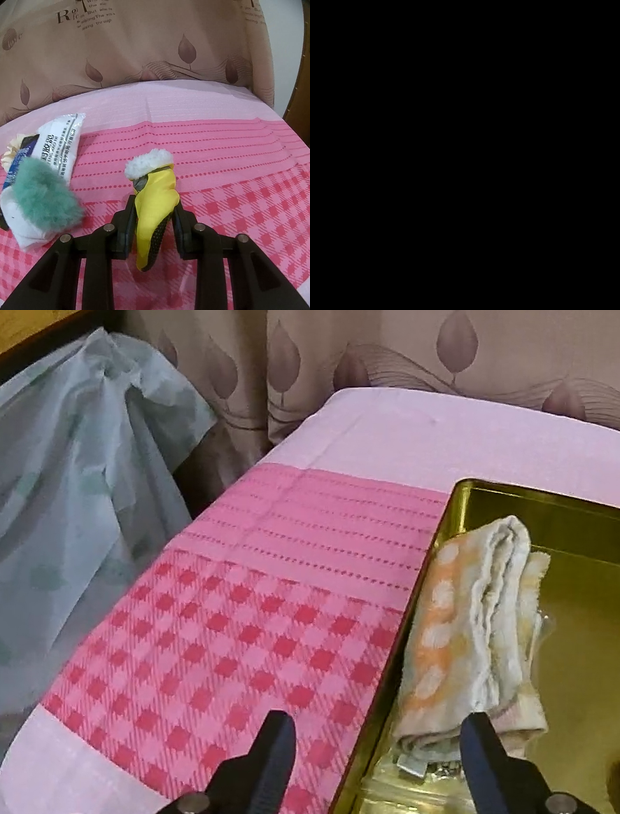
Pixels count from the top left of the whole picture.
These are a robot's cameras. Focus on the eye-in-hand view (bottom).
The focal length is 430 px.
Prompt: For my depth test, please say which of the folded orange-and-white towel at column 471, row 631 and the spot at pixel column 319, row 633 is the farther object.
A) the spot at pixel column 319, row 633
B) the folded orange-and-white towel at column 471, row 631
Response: A) the spot at pixel column 319, row 633

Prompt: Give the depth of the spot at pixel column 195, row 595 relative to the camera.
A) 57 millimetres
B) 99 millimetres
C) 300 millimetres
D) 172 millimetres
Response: C) 300 millimetres

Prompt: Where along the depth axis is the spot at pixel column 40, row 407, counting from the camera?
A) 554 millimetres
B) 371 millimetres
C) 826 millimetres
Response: A) 554 millimetres

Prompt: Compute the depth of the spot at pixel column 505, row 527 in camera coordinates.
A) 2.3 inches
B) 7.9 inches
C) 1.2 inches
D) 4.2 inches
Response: B) 7.9 inches

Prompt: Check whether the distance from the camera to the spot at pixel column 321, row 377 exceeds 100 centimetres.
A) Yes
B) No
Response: B) No

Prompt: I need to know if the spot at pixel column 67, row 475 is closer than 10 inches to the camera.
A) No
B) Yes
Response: A) No

